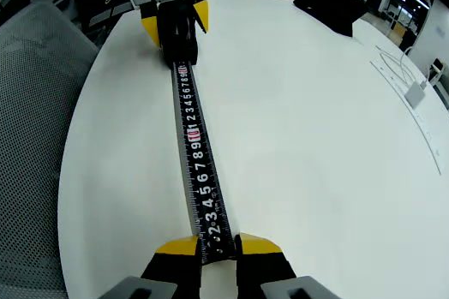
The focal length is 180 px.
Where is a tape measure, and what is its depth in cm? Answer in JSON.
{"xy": [201, 185], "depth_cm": 13.8}
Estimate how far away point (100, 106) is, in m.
0.195
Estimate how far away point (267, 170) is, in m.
0.150
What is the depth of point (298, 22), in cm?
32.4
